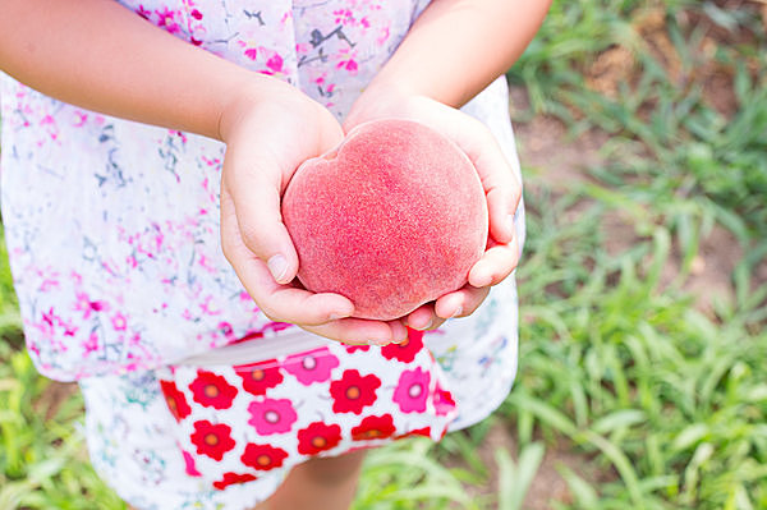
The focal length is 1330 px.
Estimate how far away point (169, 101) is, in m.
0.56
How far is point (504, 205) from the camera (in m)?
0.55
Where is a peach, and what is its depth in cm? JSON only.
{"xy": [387, 219], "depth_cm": 52.6}
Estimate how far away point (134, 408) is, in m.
0.66
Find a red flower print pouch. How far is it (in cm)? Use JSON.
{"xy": [304, 407], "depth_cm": 62.8}
